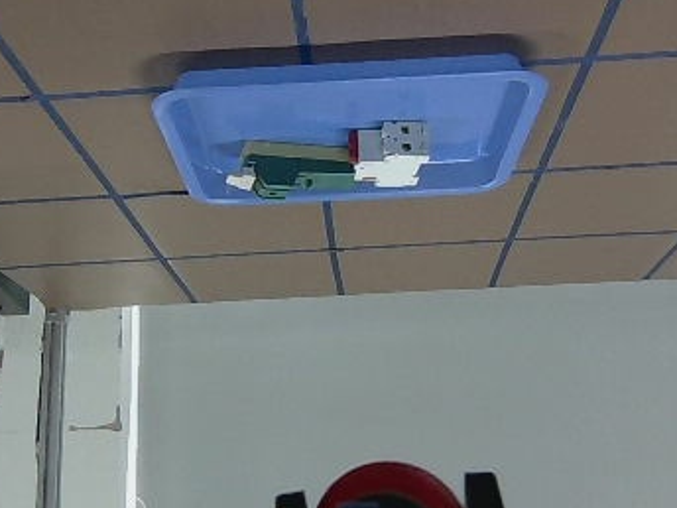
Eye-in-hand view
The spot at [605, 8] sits 28 in from the camera.
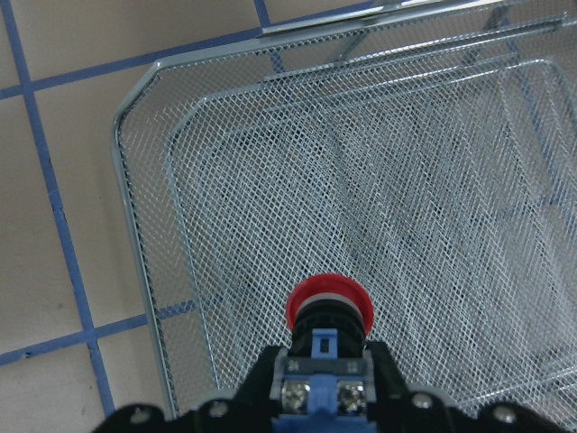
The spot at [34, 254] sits 15 in from the camera.
